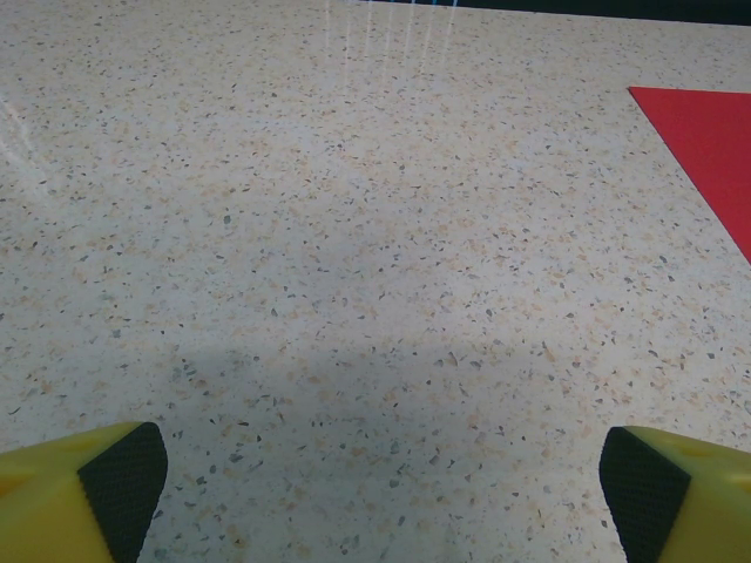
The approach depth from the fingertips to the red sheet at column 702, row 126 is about 25 centimeters.
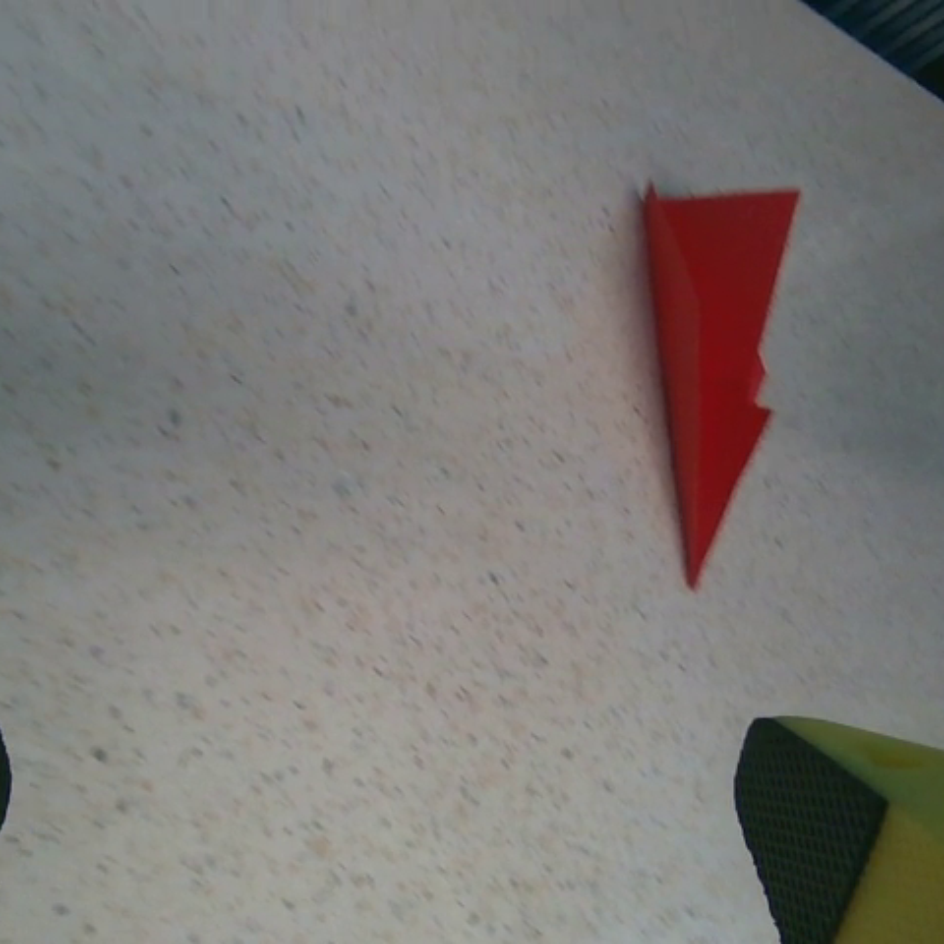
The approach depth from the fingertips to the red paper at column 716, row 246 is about 30 centimeters.
